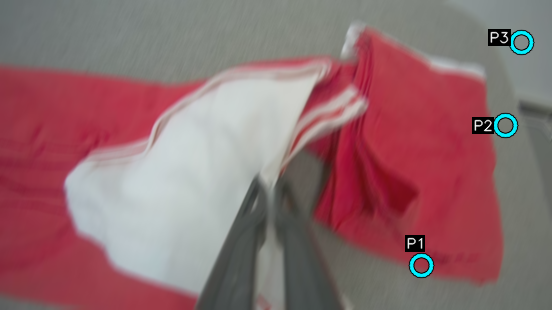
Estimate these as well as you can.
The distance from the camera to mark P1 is 153 mm.
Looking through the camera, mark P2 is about 234 mm away.
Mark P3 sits 471 mm from the camera.
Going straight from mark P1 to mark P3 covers 641 mm.
